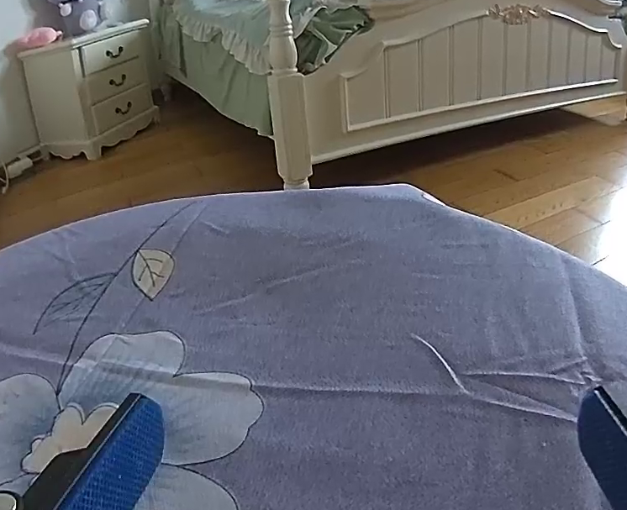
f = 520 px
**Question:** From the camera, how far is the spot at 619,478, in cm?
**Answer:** 7.9 centimetres

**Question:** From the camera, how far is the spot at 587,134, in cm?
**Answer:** 197.1 centimetres

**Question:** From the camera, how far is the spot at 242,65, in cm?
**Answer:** 164.4 centimetres

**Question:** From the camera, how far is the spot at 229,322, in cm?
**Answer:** 26.4 centimetres

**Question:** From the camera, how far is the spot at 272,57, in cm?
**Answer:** 131.3 centimetres

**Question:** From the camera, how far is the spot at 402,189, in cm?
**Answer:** 36.1 centimetres

